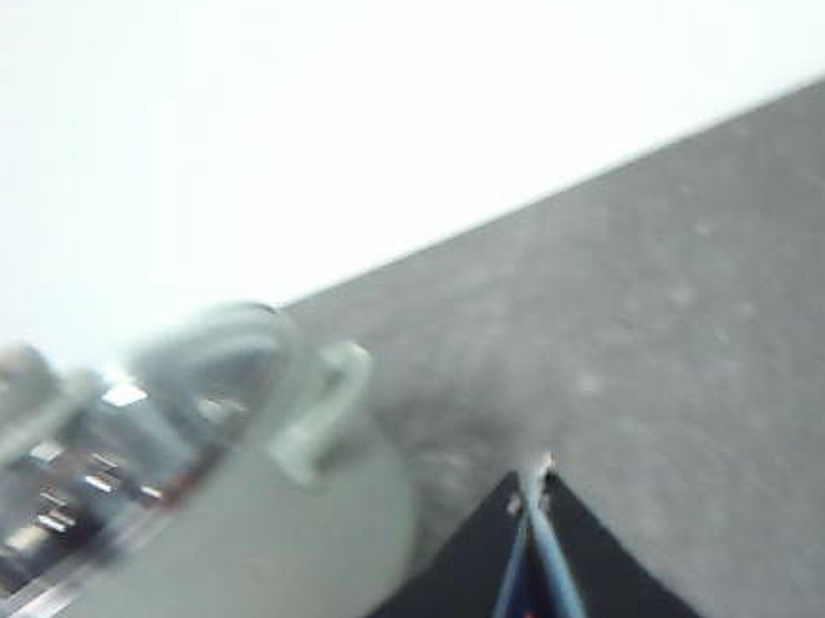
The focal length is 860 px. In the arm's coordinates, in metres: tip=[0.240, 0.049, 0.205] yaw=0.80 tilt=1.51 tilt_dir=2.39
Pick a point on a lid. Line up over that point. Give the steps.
Lid: pixel (96, 452)
Where the gripper would land: below the image
Offset right in the image ≈ -0.249 m
Offset up in the image ≈ 0.242 m
Image right, in the arm's axes = (cos(yaw), sin(yaw)) = (cos(0.80), sin(0.80)) = (0.697, 0.717)
Image up, in the arm's axes = (-sin(yaw), cos(yaw)) = (-0.717, 0.697)
Move = offset right * image right + offset up * image up = -0.249 * (0.697, 0.717) + 0.242 * (-0.717, 0.697) = (-0.347, -0.010) m
Goal = tip + move = (0.240, 0.049) + (-0.347, -0.010) = (-0.107, 0.039) m
Length of the move = sqrt((-0.347)^2 + (-0.010)^2) = 0.347 m
Lined up already (within 0.02 m)? 0.347 >= 0.02, so no
